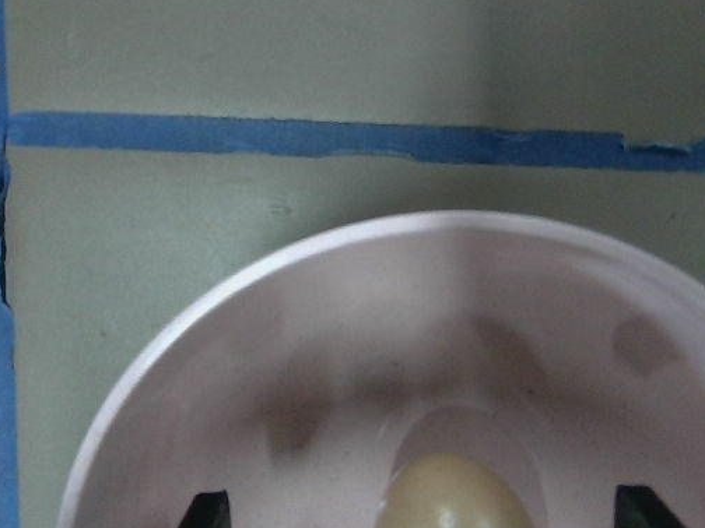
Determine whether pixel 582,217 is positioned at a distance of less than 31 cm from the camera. Yes
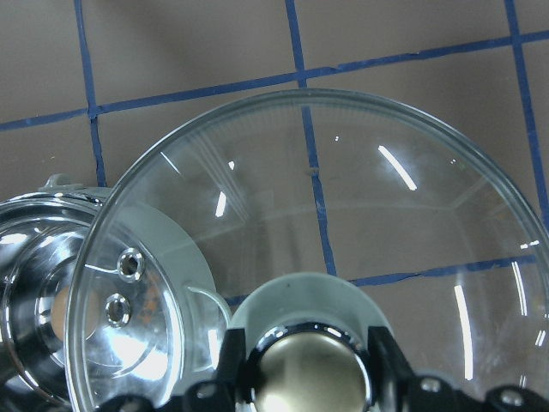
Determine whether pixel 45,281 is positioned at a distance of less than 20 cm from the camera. No
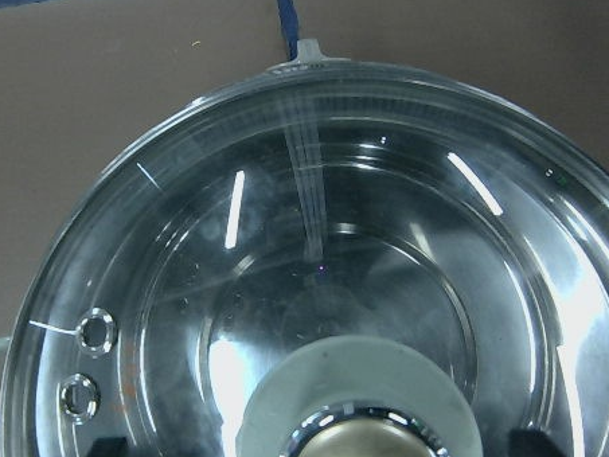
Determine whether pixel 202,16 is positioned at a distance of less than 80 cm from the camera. Yes
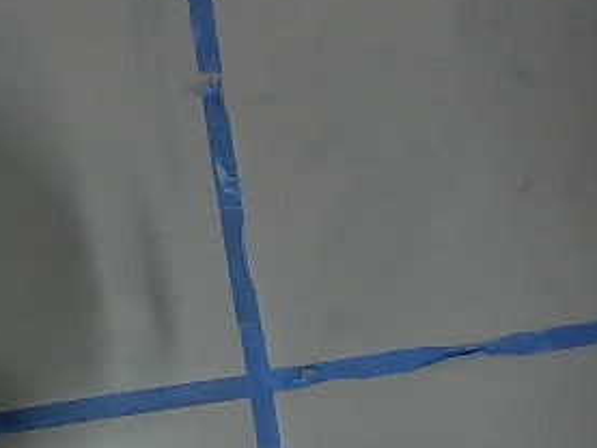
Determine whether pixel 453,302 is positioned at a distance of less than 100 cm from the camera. Yes
